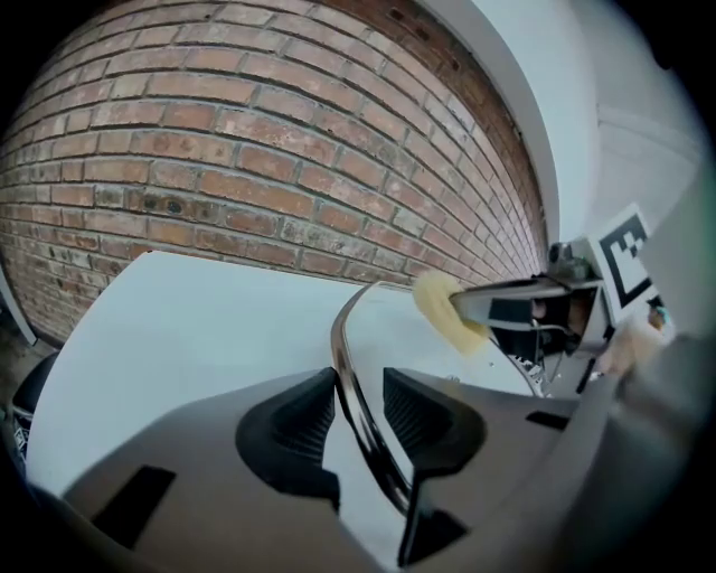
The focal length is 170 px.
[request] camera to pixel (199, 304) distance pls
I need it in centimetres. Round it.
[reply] around 15 cm
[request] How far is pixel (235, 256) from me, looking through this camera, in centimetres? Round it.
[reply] around 33 cm
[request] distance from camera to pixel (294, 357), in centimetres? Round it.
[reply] around 16 cm
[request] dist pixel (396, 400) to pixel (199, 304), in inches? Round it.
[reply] around 8 in
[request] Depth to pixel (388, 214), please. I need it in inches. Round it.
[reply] around 16 in
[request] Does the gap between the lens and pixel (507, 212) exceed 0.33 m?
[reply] yes
